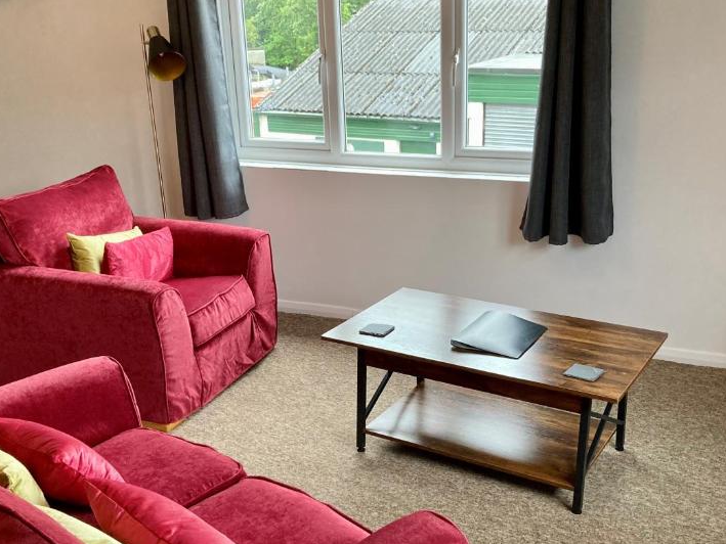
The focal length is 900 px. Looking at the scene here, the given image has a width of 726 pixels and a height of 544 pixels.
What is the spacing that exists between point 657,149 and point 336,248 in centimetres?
169

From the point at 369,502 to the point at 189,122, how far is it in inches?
93.8

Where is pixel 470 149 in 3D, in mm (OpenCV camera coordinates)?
(531, -602, 4458)

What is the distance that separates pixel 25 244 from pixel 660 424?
8.84 feet

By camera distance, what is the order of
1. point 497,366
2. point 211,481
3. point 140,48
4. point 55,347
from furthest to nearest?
point 140,48 → point 55,347 → point 497,366 → point 211,481

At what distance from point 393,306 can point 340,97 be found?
61.5 inches

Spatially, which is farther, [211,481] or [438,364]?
[438,364]

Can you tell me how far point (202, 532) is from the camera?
5.73ft

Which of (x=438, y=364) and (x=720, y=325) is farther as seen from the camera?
(x=720, y=325)

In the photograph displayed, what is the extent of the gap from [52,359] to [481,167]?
7.15 feet

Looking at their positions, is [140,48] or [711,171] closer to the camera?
[711,171]

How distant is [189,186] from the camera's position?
15.6ft

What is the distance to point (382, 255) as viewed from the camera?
4647mm

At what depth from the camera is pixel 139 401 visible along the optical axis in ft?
11.8

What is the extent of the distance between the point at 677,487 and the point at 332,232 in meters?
2.26

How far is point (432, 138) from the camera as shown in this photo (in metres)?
4.53

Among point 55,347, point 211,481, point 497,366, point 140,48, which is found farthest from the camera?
point 140,48

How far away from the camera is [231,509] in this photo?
2231 millimetres

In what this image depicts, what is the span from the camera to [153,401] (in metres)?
3.57

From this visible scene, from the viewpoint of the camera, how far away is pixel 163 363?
3.49 m

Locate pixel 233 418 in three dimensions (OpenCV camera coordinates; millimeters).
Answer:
(-533, 608, 3718)

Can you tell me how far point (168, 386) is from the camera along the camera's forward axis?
3523 mm

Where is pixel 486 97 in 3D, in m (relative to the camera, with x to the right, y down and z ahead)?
(0.60, -0.84, 4.35)
